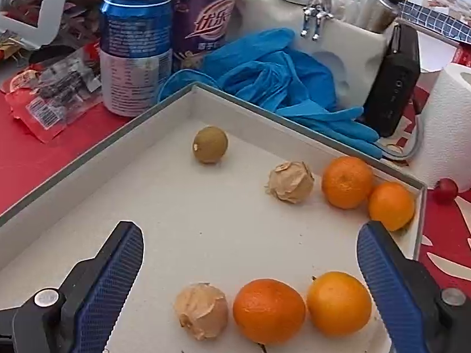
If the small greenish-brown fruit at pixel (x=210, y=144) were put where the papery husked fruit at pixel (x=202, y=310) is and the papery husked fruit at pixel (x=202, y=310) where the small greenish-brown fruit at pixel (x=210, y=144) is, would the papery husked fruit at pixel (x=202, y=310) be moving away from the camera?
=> yes
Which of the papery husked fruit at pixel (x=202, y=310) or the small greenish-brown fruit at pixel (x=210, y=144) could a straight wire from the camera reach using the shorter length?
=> the papery husked fruit
